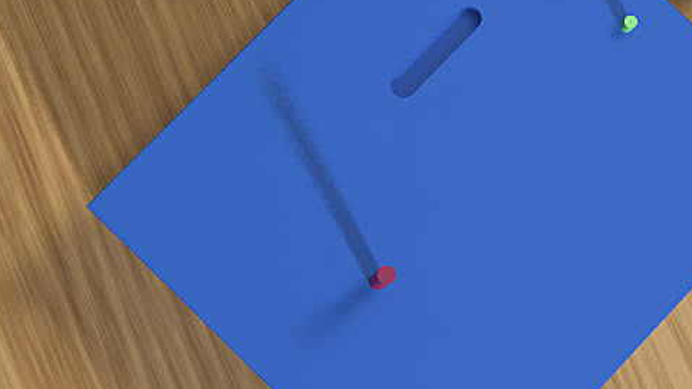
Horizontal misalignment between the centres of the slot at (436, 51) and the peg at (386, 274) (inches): 3
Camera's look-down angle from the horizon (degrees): 83
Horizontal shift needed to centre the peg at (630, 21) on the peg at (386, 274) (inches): 5
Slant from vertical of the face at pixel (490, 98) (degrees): 90
